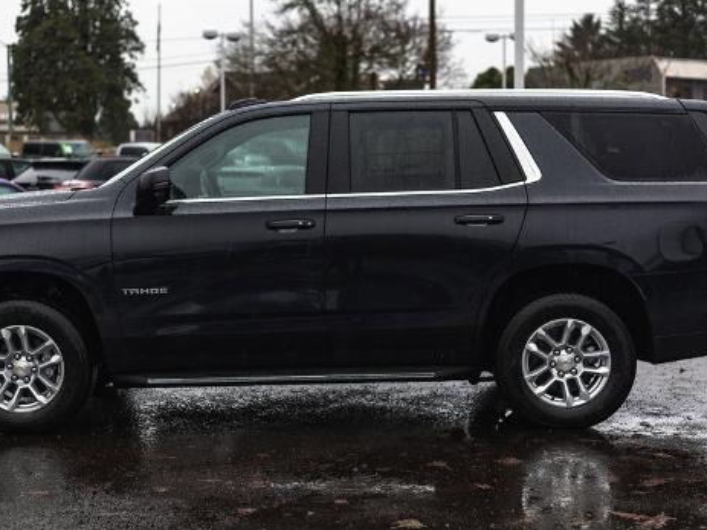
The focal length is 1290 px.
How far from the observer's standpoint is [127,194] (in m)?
7.44

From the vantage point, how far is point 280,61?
51.4 metres

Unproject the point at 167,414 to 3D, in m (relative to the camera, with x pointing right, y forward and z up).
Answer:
(-1.19, 8.28, -0.96)

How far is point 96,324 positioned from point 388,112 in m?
2.10

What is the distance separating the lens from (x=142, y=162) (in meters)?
7.61

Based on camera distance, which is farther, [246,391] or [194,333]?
[246,391]

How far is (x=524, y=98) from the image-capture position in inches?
307

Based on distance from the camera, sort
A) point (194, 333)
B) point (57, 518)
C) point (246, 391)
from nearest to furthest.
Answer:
point (57, 518)
point (194, 333)
point (246, 391)

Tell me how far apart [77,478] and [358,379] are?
1.79 m

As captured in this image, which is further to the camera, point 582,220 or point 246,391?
point 246,391

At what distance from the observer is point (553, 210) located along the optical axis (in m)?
7.53

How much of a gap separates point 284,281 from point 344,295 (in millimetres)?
350

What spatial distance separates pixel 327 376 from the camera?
7.53 metres

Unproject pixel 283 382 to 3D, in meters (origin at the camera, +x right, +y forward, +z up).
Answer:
(-0.41, 7.51, -0.68)

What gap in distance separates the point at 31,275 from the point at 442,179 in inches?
97.3

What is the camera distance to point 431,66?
37463mm

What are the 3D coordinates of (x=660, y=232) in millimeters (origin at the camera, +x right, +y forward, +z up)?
(1792, 7606, 188)

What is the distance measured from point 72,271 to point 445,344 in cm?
218

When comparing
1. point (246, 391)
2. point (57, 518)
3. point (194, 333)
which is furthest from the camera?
point (246, 391)

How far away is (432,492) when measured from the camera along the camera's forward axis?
622cm

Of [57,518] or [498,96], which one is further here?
[498,96]

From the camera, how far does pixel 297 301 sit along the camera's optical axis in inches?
291

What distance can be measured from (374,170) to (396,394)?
2035 mm
